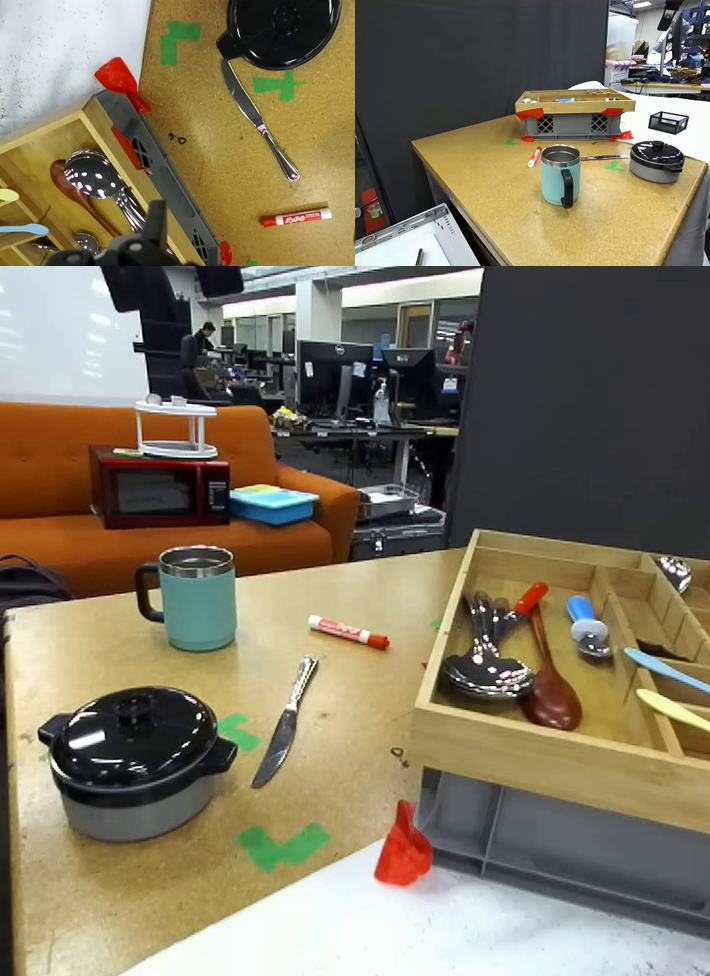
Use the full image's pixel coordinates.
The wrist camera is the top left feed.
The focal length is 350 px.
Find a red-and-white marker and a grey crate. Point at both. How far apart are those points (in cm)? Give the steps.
Red-and-white marker: at (297, 217), depth ≈ 63.2 cm
Grey crate: at (174, 193), depth ≈ 59.7 cm
Difference in the image plane ≈ 22.3 cm
Depth difference = 63.2 − 59.7 = 3.5 cm
Straight-line distance = √(difference in the image plane² + depth difference²) = √(22.3² + 3.5²) = 22.6 cm
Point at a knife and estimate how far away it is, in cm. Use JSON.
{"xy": [262, 129], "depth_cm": 54.6}
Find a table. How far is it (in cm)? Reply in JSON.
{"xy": [331, 98], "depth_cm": 51.4}
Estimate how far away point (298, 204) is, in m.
0.634
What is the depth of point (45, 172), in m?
0.476
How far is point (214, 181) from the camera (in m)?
0.620
